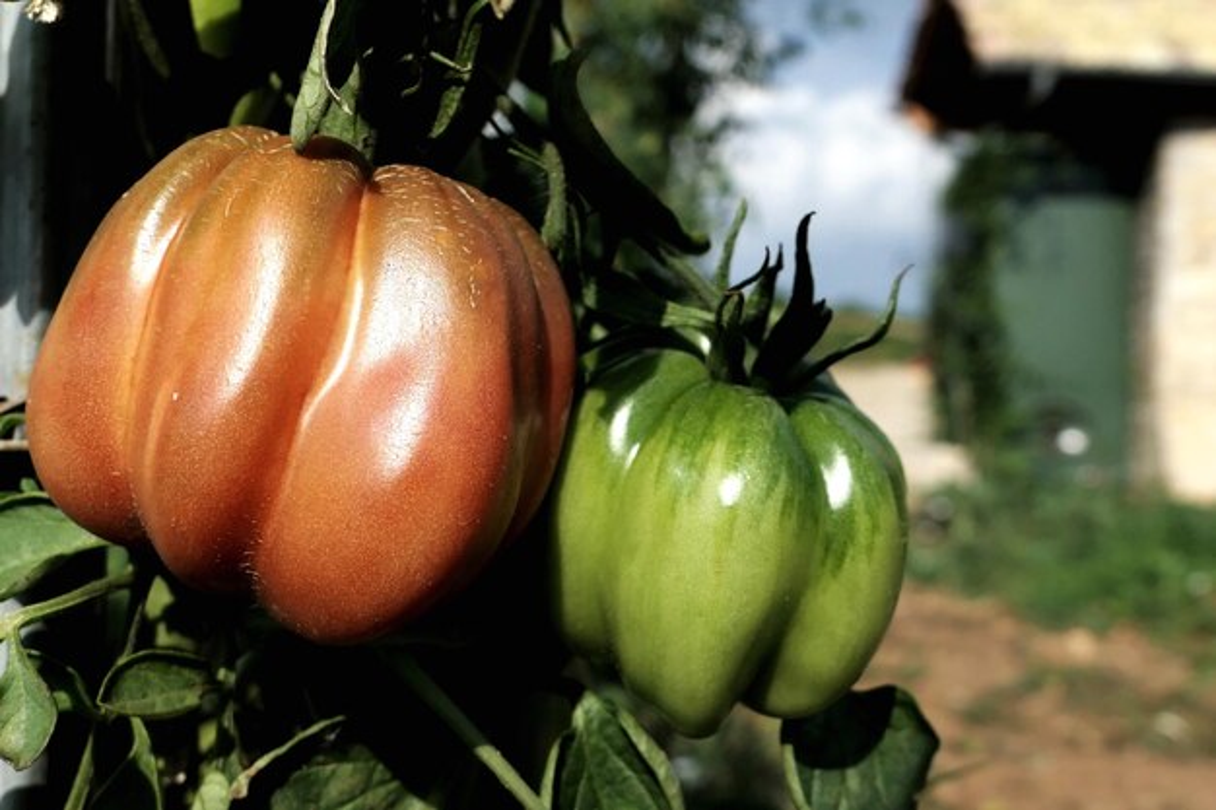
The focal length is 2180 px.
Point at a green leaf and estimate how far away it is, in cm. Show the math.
Location: (610, 171)
Edges: (552, 68), (676, 251)
Size in pixels = sqrt((676 - 552)**2 + (251 - 68)**2) = 221 px
Actual size ~ 4.3 cm
Distance = focal length * actual size / size in pixels = 2180 * 4.3 / 221 = 42.4 cm
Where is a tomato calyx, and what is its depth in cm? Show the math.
Location: (731, 323)
Edges: (587, 307), (886, 331)
Size in pixels = sqrt((886 - 587)**2 + (331 - 307)**2) = 300 px
Actual size ~ 6.0 cm
Distance = focal length * actual size / size in pixels = 2180 * 6.0 / 300 = 43.6 cm
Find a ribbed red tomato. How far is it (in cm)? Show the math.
Location: (307, 377)
Edges: (43, 346), (568, 408)
Size in pixels = sqrt((568 - 43)**2 + (408 - 346)**2) = 529 px
Actual size ~ 8.8 cm
Distance = focal length * actual size / size in pixels = 2180 * 8.8 / 529 = 36.3 cm
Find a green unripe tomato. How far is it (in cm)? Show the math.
Location: (725, 540)
Edges: (581, 397), (857, 676)
Size in pixels = sqrt((857 - 581)**2 + (676 - 397)**2) = 392 px
Actual size ~ 7.6 cm
Distance = focal length * actual size / size in pixels = 2180 * 7.6 / 392 = 42.3 cm
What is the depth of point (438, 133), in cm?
39.7
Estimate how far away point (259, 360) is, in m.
0.358
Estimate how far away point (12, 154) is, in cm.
43.5
